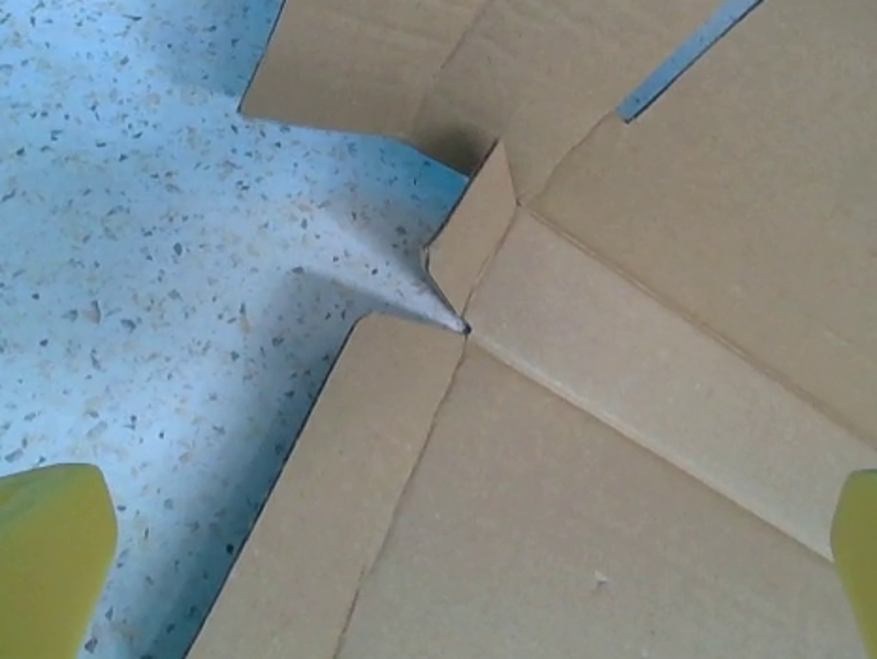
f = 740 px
What is the current distance between the fingertips and the plain brown cardboard box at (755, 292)? Use m. Answer: 0.205 m
